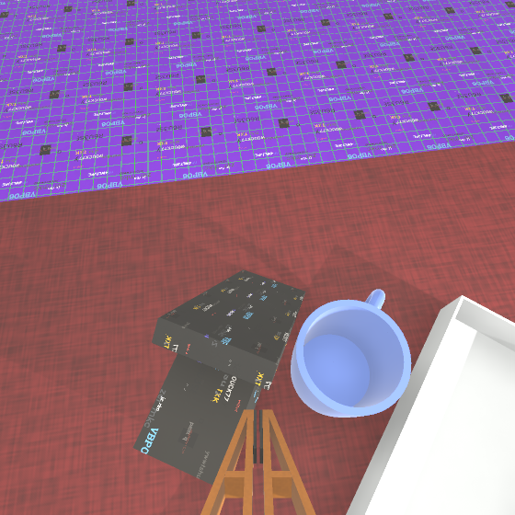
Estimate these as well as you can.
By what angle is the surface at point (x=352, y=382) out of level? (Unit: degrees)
0
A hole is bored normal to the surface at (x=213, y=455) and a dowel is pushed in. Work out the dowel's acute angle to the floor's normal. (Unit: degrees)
0
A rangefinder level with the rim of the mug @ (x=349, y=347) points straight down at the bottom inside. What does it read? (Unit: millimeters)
78
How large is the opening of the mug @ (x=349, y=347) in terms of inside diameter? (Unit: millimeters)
69
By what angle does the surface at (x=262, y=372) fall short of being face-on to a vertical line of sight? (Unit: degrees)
34
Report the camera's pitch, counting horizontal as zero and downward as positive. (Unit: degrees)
64
